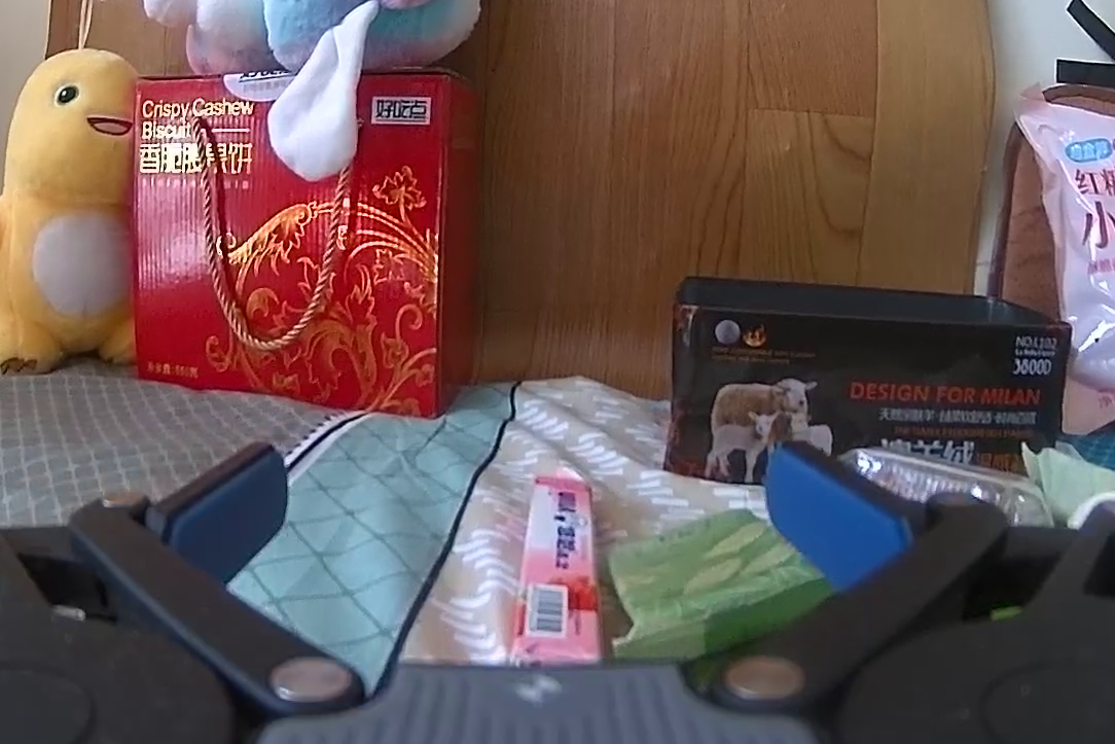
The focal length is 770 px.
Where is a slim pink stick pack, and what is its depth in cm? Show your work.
Location: (558, 564)
Edges: (520, 568), (597, 568)
Span in pixels = 597 - 520 = 77 px
Physical span: about 2.3 cm
Distance from the camera = focal length * physical span / span in pixels = 770 * 2.3 / 77 = 23.0 cm
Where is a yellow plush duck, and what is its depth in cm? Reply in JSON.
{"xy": [51, 214], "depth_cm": 41.1}
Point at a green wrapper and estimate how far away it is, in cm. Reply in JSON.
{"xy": [710, 579], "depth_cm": 19.9}
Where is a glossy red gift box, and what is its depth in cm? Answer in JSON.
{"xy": [298, 245], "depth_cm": 41.9}
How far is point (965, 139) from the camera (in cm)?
45.2
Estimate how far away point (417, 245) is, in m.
0.413
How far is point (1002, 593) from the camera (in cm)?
7.8
